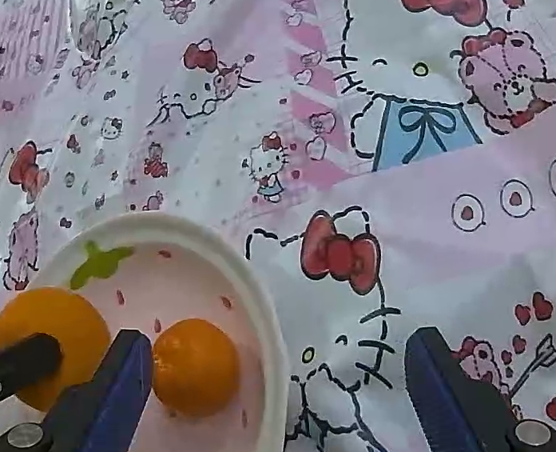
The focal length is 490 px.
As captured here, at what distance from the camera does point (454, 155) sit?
0.212m

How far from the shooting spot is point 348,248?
0.717ft

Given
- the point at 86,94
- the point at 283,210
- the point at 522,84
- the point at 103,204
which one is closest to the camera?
the point at 522,84

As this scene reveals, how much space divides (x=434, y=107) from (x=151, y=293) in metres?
0.181

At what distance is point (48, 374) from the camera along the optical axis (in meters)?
0.192

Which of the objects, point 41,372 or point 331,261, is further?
point 331,261

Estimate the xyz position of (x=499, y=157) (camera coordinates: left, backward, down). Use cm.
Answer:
(-9.7, -20.0, -3.0)

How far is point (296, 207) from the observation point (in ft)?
0.794

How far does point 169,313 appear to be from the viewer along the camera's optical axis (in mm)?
262

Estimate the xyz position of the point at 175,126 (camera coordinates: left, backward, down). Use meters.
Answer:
(0.065, -0.301, -0.063)

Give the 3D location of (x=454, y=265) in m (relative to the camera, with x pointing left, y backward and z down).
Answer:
(-0.071, -0.191, 0.016)

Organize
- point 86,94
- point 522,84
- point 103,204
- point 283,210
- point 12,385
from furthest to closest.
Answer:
point 86,94 > point 103,204 > point 283,210 > point 522,84 > point 12,385

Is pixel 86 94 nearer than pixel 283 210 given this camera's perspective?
No

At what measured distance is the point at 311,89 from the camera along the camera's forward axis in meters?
0.268

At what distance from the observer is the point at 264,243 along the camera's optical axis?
24.5cm

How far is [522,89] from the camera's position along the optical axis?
20.3 centimetres

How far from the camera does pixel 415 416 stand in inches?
7.28

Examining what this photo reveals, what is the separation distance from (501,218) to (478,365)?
61 mm

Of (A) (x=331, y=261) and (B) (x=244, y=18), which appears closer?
(A) (x=331, y=261)

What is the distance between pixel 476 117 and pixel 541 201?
5.2 centimetres

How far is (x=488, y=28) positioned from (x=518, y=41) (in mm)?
20

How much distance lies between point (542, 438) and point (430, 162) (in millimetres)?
161

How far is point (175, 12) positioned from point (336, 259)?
9.69 inches
